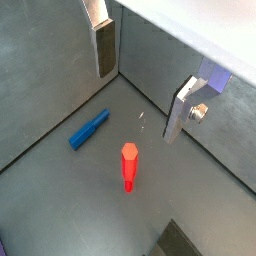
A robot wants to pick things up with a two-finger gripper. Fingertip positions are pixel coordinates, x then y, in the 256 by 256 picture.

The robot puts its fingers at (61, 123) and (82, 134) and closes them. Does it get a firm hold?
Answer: No

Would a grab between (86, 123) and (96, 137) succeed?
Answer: Yes

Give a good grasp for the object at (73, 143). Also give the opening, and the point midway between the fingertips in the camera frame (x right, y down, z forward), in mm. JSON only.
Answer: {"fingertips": [[78, 123], [99, 143]], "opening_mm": 66, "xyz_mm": [-81, 7, 347]}

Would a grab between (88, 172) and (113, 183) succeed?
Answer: No

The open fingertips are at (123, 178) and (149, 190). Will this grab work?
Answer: No

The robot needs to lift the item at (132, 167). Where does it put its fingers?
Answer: [[114, 163], [143, 165]]

